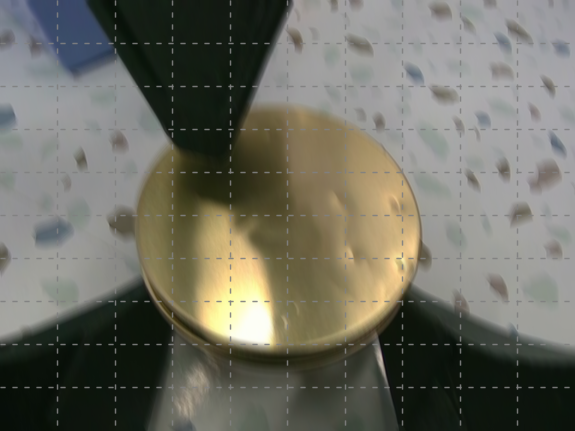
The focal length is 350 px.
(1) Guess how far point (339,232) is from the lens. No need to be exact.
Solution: Roughly 10 cm.
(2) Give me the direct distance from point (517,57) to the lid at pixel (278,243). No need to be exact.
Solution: approx 29 cm
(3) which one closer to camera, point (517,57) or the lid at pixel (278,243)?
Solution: The lid at pixel (278,243) is closer to the camera.
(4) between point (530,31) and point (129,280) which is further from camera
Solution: Point (530,31), by depth.
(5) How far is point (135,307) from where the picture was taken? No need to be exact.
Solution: About 10 cm.
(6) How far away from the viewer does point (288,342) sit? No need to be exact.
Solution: Depth: 8 cm.
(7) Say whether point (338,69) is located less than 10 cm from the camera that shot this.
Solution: nope
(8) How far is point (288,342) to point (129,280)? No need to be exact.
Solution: Estimated: 10 cm.
